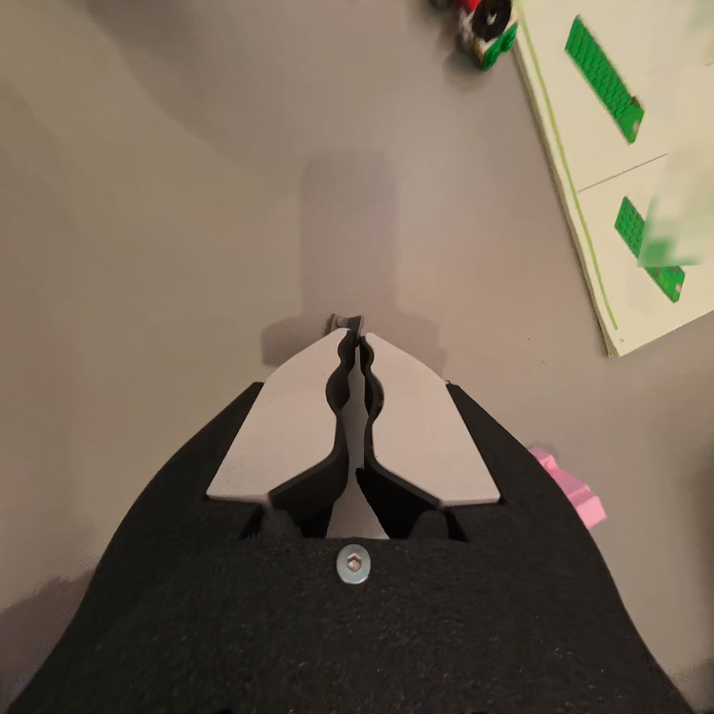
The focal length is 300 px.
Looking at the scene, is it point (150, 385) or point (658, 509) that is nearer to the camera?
point (150, 385)

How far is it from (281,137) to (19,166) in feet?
0.38

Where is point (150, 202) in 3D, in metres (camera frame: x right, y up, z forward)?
(-0.098, 0.073, 0.142)

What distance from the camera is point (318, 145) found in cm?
14.9

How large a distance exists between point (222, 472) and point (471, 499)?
5.5 cm

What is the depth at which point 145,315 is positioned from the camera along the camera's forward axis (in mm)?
147

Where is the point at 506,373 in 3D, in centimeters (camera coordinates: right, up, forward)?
(8.7, -0.9, 17.4)

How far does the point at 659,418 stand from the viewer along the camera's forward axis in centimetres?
18.9

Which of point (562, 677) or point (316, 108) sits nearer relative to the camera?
point (562, 677)

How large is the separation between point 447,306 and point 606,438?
5.24 inches

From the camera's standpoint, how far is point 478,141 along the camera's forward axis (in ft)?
0.52

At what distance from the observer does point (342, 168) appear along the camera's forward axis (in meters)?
0.15

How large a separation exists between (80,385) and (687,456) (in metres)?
0.36

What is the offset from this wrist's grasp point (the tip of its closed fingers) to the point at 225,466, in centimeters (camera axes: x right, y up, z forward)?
(-3.1, -3.5, -7.4)

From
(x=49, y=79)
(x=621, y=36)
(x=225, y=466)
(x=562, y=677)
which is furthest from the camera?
(x=621, y=36)

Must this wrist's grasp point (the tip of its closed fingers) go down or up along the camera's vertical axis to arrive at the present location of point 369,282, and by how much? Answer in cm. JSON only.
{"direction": "up", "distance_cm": 3.0}

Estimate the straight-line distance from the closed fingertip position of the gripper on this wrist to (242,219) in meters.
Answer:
0.08

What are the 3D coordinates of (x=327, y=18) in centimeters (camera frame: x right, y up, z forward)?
(-1.4, 16.2, 14.4)

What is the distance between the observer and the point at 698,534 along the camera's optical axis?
0.20 metres

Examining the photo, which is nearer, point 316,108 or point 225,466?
point 225,466

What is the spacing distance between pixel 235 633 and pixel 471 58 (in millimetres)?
234

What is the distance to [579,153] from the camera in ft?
0.54

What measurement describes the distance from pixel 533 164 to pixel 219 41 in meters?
0.17

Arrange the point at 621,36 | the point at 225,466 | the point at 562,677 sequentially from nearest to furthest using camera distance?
the point at 562,677
the point at 225,466
the point at 621,36

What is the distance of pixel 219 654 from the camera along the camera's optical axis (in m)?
0.04

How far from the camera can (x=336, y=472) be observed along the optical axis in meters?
0.07

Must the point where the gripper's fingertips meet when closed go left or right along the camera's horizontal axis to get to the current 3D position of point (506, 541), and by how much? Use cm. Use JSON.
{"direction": "right", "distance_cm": 2.8}
